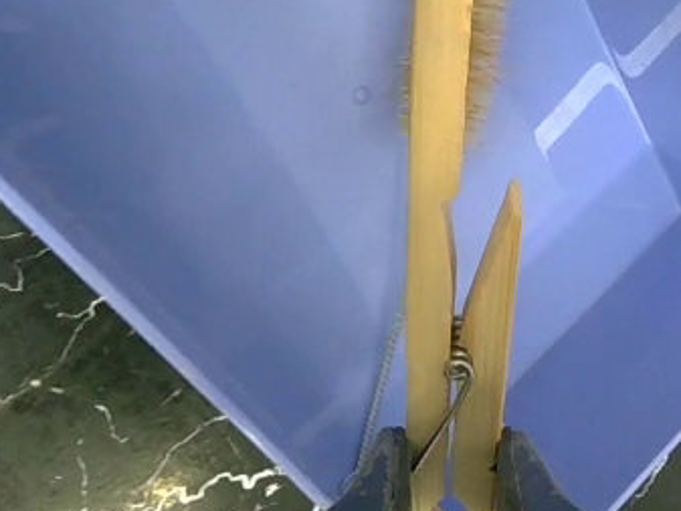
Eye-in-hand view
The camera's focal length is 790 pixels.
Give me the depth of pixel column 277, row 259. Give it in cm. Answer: 22.8
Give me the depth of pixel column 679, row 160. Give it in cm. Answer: 25.8
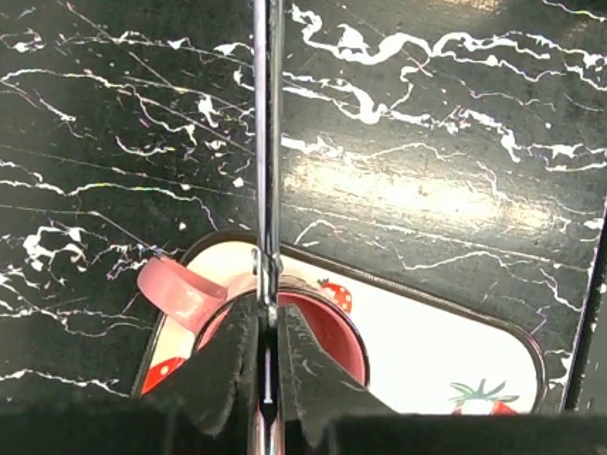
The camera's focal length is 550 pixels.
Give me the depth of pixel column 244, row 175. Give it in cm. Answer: 38.0
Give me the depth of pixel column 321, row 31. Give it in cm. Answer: 38.2
